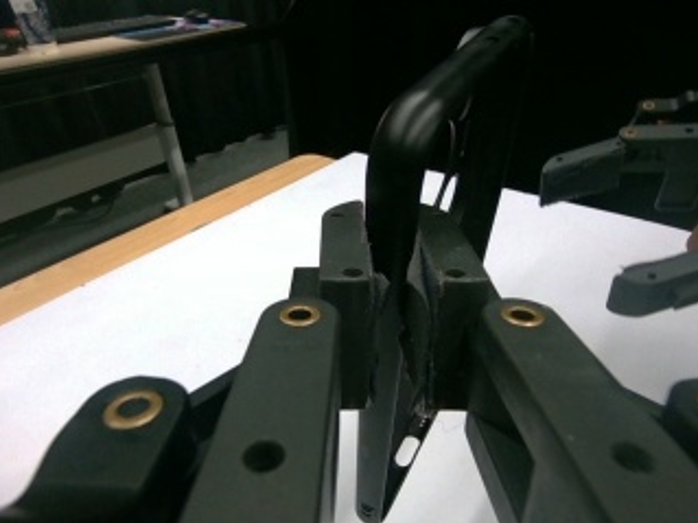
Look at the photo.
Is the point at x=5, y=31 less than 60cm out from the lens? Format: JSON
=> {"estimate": false}
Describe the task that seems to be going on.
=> A robot gripper is holding a black object with a curved, tube-like part over a white-covered table, with another gripper nearby.
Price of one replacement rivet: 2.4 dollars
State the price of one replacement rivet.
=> One replacement rivet costs 2.4 dollars.
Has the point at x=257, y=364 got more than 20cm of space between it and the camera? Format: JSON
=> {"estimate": false}
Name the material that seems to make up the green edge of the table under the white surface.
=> The edge isn't green; it's a light brown, wood-like colour.
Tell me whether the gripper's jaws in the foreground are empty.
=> No, they're holding a black object.
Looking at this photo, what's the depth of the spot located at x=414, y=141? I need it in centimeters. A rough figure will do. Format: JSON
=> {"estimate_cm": 9}
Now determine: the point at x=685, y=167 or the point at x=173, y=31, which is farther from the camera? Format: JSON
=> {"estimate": "point at x=173, y=31"}
